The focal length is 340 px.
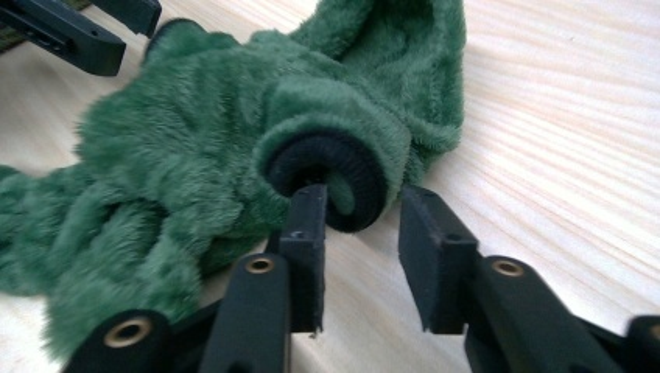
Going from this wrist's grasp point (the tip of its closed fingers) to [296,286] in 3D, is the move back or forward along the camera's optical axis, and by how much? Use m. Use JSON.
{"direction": "back", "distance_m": 0.037}

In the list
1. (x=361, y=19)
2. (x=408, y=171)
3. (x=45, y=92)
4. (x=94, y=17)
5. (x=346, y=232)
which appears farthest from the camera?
(x=94, y=17)

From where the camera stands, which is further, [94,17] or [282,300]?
[94,17]

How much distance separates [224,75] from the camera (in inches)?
5.86

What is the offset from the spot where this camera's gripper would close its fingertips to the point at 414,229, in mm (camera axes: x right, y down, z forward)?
(14, 5, -22)

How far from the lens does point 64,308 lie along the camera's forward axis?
0.393 ft

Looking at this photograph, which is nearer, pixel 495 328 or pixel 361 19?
pixel 495 328

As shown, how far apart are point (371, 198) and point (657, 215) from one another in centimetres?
13.2

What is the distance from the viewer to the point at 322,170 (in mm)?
117

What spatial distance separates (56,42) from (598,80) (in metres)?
0.28

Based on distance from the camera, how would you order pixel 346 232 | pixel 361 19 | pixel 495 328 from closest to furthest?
pixel 495 328, pixel 346 232, pixel 361 19

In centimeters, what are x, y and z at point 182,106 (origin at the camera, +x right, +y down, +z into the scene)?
(-6.5, -3.6, 15.0)

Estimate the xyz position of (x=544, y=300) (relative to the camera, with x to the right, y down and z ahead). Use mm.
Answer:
(39, 21, 60)

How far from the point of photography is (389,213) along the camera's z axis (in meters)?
0.16

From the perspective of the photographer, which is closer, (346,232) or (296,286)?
(296,286)

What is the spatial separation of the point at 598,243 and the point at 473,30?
147mm

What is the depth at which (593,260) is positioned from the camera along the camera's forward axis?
13.9 cm

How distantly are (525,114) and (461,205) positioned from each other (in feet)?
0.22

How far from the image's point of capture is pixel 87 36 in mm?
158

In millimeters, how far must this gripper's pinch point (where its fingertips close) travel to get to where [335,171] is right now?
17

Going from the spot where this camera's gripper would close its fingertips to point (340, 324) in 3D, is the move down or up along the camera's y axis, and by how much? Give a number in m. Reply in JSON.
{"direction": "down", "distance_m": 0.050}

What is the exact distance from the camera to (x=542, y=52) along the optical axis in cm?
20.1

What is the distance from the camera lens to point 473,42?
212mm

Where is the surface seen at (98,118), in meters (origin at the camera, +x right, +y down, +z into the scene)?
(-0.101, -0.030, 0.147)

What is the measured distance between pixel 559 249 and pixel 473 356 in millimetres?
100

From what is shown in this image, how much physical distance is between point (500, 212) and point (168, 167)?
149mm

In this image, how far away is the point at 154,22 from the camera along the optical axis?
0.638 ft
